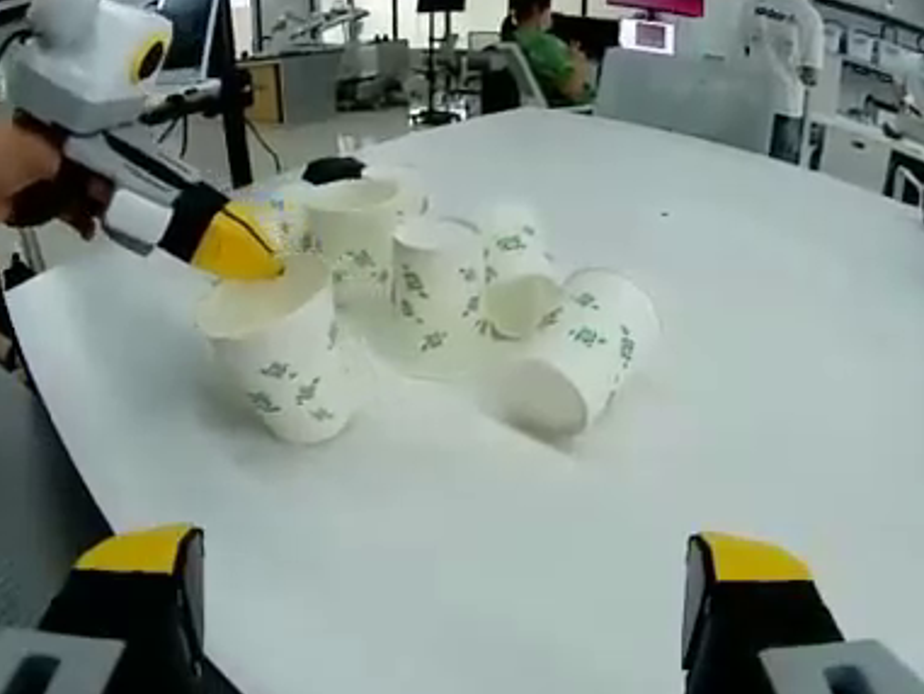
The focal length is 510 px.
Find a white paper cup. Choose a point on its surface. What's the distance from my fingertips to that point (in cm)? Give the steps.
Where the fingertips would meet: pixel (484, 502), depth ≈ 12.8 cm
White paper cup: pixel (355, 214), depth ≈ 34.5 cm
Ahead = object depth - fingertip depth = 34.5 - 12.8 = 21.7 cm
Right of the fingertips ≈ -7.0 cm
Down from the fingertips ≈ -10.9 cm
Distance = √(ahead² + right² + down²) = √(21.7² + (-7.0)² + (-10.9)²) = 25.3 cm
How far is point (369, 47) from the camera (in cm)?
473.6
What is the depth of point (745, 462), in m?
0.243
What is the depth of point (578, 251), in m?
0.480
